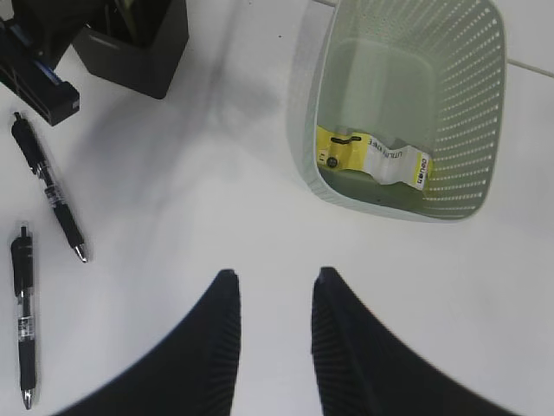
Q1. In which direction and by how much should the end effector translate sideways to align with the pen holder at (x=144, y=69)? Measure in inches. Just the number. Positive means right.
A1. -3.9

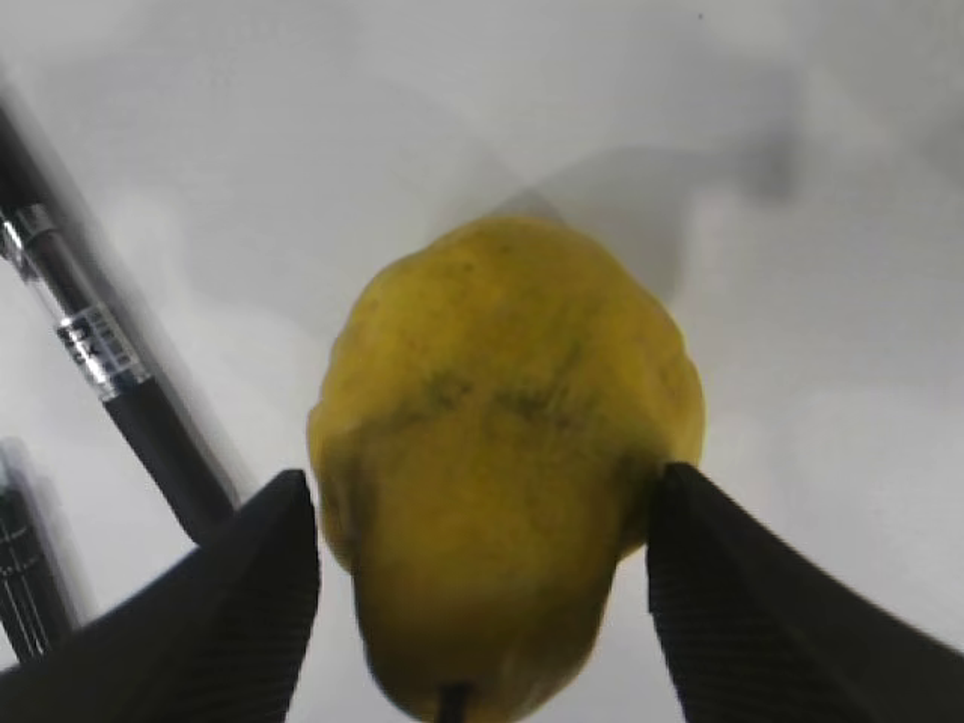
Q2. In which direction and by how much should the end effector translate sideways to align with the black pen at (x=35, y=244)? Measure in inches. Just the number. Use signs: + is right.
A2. -3.6

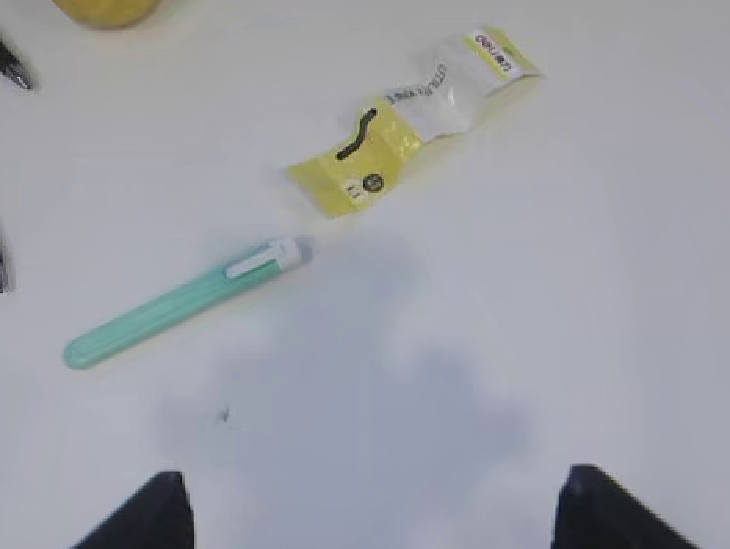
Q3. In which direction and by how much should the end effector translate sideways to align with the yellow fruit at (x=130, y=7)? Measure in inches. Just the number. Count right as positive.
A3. -4.7

